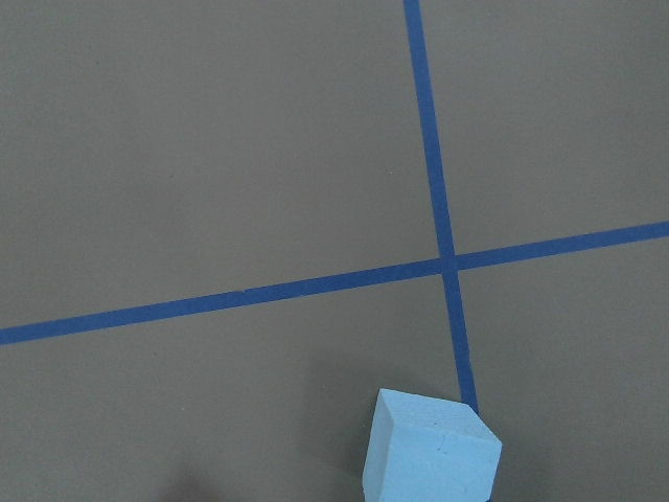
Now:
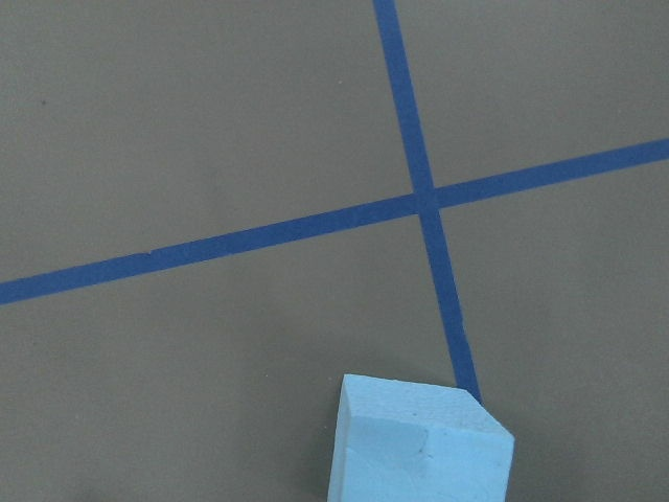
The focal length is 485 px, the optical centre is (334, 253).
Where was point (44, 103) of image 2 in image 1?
[170, 175]
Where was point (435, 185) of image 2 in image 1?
[456, 253]
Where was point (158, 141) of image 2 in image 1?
[253, 209]
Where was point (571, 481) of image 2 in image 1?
[540, 475]
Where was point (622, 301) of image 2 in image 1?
[587, 346]
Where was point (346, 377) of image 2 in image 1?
[382, 390]
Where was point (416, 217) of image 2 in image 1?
[440, 275]
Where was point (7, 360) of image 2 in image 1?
[133, 365]
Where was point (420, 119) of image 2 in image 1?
[448, 204]
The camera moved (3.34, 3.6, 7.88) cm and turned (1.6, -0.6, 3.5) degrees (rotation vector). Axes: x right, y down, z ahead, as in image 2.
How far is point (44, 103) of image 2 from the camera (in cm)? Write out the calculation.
Same point in image 1: (170, 175)
Lens distortion: small
With the camera's turn undone = (170, 175) rotated by (-1.6, 0.6, -3.5) degrees = (172, 199)
Shift in x = 172 − 44 = 128 px
Pixels from centre = 172 − 334 = -162 px
Depth = (focal length × move right − pixels from centre × move ahead) ÷ shift = (485 × 3.34 − (-162) × 7.88) ÷ 128 = (1619.9 − (-1276.56)) ÷ 128 = 2896.46 ÷ 128 = 22.6 cm
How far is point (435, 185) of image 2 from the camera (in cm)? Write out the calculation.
Same point in image 1: (456, 253)
Lens distortion: small
With the camera's turn undone = (456, 253) rotated by (-1.6, 0.6, -3.5) degrees = (462, 259)
Shift in y = 259 − 185 = 74 px
Pixels from centre = 259 − 253 = 6 px
Depth = (focal length × move down − pixels from centre × move ahead) ÷ shift = (485 × 3.6 − 6 × 7.88) ÷ 74 = (1746 − 47.28) ÷ 74 = 1698.72 ÷ 74 = 23.0 cm
